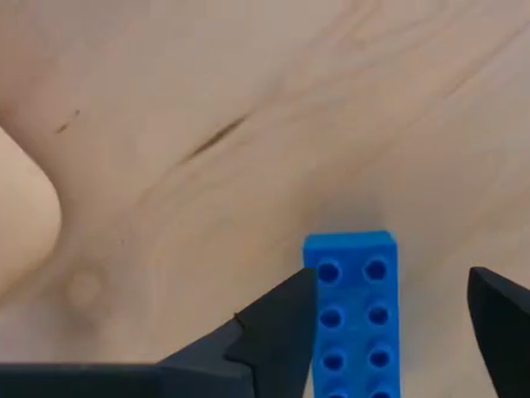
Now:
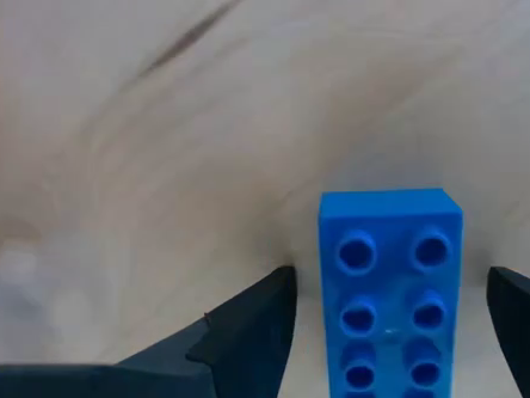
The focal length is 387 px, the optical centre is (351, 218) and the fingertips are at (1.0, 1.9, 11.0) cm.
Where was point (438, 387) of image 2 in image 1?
[388, 369]
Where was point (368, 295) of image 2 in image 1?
[336, 301]
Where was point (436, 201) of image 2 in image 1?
[376, 236]
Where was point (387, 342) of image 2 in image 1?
[351, 335]
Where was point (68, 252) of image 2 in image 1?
[124, 281]
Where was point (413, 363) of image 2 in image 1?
[370, 351]
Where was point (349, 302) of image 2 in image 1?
[325, 307]
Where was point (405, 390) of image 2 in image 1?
[365, 371]
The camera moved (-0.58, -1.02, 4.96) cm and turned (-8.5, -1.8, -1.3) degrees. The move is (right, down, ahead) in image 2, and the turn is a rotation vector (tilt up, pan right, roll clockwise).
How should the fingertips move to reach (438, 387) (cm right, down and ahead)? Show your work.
Match in image 1: (388, 369)
Lens distortion: small
With the camera's turn undone = (388, 369) rotated by (8.5, 1.8, 1.3) degrees = (396, 307)
Shift in y = 307 - 387 = -80 px
Pixels from centre = 307 - 218 = 89 px
Depth = (focal length · move down - pixels from centre · move ahead) / shift = (387 · (-1.02) - 89 · 4.96) / (-80) = (-394.74 - 441.44) / (-80) = -836.18 / (-80) = 10.5 cm
Right of the camera = (x - centre x) · depth / focal length = (438 - 351) · 10.5 / 387 = 2.4 cm
Down from the camera = (y - centre y) · depth / focal length = (387 - 218) · 10.5 / 387 = 4.6 cm
Offset = (right, down, depth) - fingertips = (2.4, 4.6, 10.5) - (1.0, 1.9, 11.0) = (1.4, 2.7, -0.5) cm
Between the fingers? no
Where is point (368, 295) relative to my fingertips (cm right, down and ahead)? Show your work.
Match in image 1: (336, 301)
Lens distortion: small
With the camera's turn undone = (336, 301) rotated by (8.5, 1.8, 1.3) degrees = (347, 242)
Shift in y = 242 - 295 = -53 px
Pixels from centre = 242 - 218 = 24 px
Depth = (focal length · move down - pixels from centre · move ahead) / shift = (387 · (-1.02) - 24 · 4.96) / (-53) = (-394.74 - 119.04) / (-53) = -513.78 / (-53) = 9.7 cm
Right of the camera = (x - centre x) · depth / focal length = (368 - 351) · 9.7 / 387 = 0.4 cm
Down from the camera = (y - centre y) · depth / focal length = (295 - 218) · 9.7 / 387 = 1.9 cm
Offset = (right, down, depth) - fingertips = (0.4, 1.9, 9.7) - (1.0, 1.9, 11.0) = (-0.6, 0.0, -1.3) cm
Between the fingers? yes
